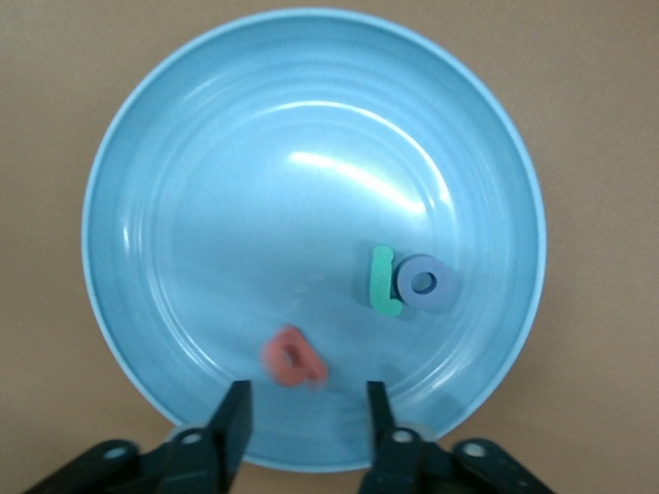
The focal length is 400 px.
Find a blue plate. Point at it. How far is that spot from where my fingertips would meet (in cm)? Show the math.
Where the fingertips would meet: at (307, 402), depth ≈ 16.4 cm
Blue plate: at (257, 197), depth ≈ 18.6 cm
Forward = object depth - fingertip depth = 18.6 - 16.4 = 2.2 cm
Right of the fingertips ≈ -2.4 cm
Down from the fingertips ≈ -8.8 cm
Distance = sqrt(forward^2 + right^2 + down^2) = sqrt(2.2^2 + (-2.4)^2 + (-8.8)^2) = 9.4 cm
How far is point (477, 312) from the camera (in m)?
0.179
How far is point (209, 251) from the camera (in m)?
0.189
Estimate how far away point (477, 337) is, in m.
0.178
